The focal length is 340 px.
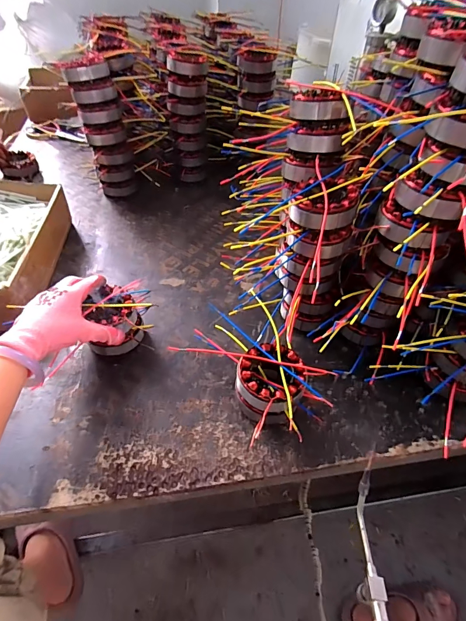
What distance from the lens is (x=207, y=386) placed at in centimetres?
49.7

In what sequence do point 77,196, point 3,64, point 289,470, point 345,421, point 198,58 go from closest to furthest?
point 289,470 → point 345,421 → point 198,58 → point 77,196 → point 3,64

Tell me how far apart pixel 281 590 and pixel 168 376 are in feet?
2.079

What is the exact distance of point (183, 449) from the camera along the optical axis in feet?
1.417

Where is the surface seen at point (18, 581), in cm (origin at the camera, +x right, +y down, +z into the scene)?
(-31.5, 40.0, 50.3)

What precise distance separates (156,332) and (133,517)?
1.828 feet

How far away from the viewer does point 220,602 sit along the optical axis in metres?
0.759

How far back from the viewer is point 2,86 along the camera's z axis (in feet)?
3.760

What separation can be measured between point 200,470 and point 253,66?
2.593 ft

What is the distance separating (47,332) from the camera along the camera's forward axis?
15.47 inches

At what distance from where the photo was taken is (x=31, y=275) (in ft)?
1.798

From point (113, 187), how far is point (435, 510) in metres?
1.121

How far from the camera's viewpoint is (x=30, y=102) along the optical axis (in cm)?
96.9

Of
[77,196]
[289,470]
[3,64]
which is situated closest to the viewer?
[289,470]

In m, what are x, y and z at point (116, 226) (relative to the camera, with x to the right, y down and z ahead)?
(-0.253, -0.184, 0.742)

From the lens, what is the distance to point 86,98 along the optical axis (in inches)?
26.10

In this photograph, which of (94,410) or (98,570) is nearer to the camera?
(94,410)

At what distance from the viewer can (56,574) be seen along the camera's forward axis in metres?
0.620

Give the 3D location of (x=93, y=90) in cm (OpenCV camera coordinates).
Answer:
(-27.0, -42.6, 65.9)

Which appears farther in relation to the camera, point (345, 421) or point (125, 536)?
point (125, 536)

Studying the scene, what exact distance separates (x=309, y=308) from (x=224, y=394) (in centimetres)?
18.6

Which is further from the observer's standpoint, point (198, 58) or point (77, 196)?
point (77, 196)

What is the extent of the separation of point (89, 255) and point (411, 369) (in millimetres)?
604
